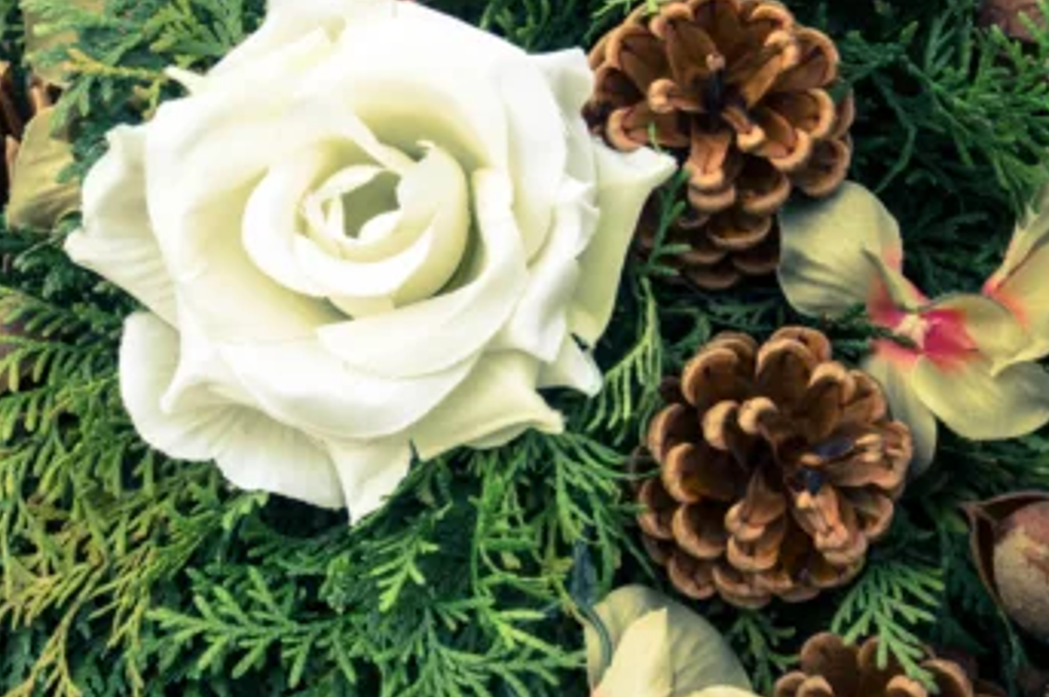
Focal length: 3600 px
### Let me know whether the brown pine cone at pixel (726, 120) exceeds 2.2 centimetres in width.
yes

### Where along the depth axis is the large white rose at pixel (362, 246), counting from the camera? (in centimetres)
The estimated depth of the large white rose at pixel (362, 246) from the camera is 55.6 centimetres.

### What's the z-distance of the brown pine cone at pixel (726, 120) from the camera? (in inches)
Relative to the camera, the brown pine cone at pixel (726, 120) sits at a depth of 22.7 inches.

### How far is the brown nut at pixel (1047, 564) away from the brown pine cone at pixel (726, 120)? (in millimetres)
The direct distance between the brown nut at pixel (1047, 564) and the brown pine cone at pixel (726, 120) works out to 86 millimetres.

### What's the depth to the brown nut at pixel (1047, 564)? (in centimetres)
From the lens, the brown nut at pixel (1047, 564) is about 55.5 centimetres away.

